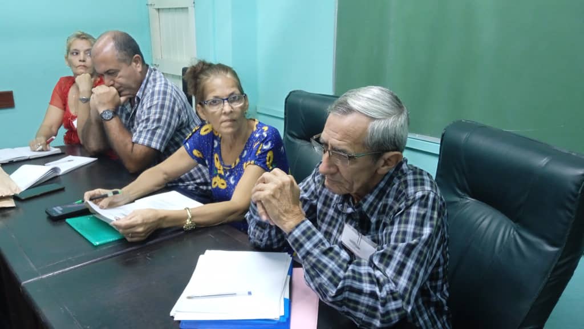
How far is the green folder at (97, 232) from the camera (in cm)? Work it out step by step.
Opposite edges: (65, 220), (123, 238)
True size across the view ≈ 19.6 cm
Size in pixels = √((123 - 65)² + (238 - 220)²) = 61 px
Focal length ≈ 400 px
Depth = focal length × true size / size in pixels = 400 × 19.6 / 61 = 128.5 cm
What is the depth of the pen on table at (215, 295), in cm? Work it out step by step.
Opposite edges: (185, 297), (251, 293)
True size across the view ≈ 15.2 cm
Size in pixels = √((251 - 185)² + (297 - 293)²) = 66 px
Depth = focal length × true size / size in pixels = 400 × 15.2 / 66 = 92.1 cm
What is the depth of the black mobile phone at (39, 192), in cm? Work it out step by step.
Opposite edges: (15, 197), (62, 184)
True size across the view ≈ 19.6 cm
Size in pixels = √((62 - 15)² + (197 - 184)²) = 49 px
Depth = focal length × true size / size in pixels = 400 × 19.6 / 49 = 160.0 cm
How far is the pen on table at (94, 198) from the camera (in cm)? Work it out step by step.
Opposite edges: (73, 204), (119, 190)
True size across the view ≈ 17.6 cm
Size in pixels = √((119 - 73)² + (204 - 190)²) = 48 px
Depth = focal length × true size / size in pixels = 400 × 17.6 / 48 = 146.7 cm
